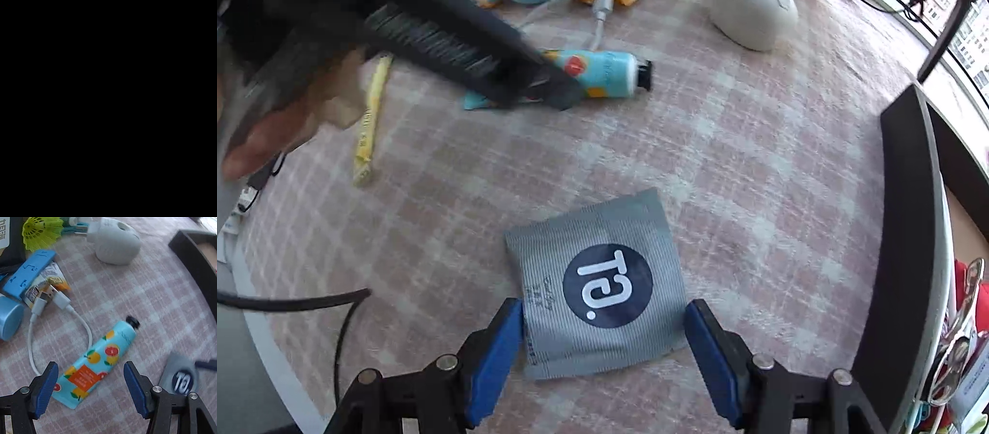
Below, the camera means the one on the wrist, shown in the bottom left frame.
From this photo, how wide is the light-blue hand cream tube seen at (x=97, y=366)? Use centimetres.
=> 3
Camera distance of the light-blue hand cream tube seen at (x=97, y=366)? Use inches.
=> 5
